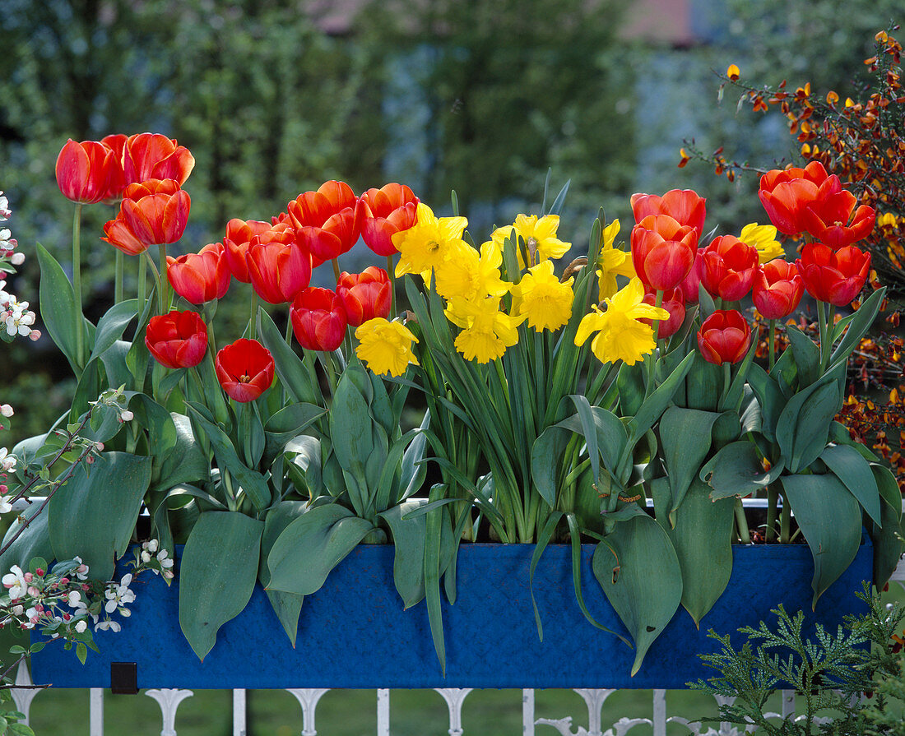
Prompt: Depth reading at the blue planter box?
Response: Relative to the camera, the blue planter box sits at a depth of 1.29 meters.

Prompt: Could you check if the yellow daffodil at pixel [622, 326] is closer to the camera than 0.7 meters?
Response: no

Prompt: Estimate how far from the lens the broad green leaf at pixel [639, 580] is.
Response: The broad green leaf at pixel [639, 580] appears at a camera distance of 1.23 meters.

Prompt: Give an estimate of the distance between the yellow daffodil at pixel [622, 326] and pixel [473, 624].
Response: The real-world distance between the yellow daffodil at pixel [622, 326] and pixel [473, 624] is approximately 0.35 meters.

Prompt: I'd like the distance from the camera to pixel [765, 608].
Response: Looking through the camera, pixel [765, 608] is about 1.28 meters away.

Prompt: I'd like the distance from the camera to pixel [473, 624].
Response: The distance between the lens and pixel [473, 624] is 1.28 meters.

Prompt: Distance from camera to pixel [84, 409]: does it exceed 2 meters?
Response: no

